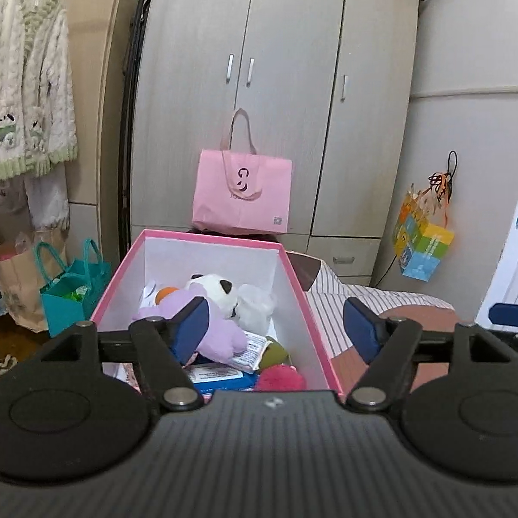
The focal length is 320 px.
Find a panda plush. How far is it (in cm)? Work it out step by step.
Position in the image: (222, 293)
Edge pixels: (194, 275), (235, 306)
Size in the image = sqrt((235 - 194)^2 + (306 - 275)^2) = 51 px
Actual size ≈ 6.8 cm
Distance = focal length * actual size / size in the image = 320 * 6.8 / 51 = 42.7 cm
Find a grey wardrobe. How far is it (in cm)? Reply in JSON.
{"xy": [310, 47], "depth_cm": 101.8}
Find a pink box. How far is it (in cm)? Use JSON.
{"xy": [165, 256], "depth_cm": 44.6}
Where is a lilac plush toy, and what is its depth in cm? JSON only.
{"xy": [225, 340], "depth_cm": 30.1}
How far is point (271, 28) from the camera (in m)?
0.967
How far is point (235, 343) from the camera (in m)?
0.308
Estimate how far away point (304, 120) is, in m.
1.111
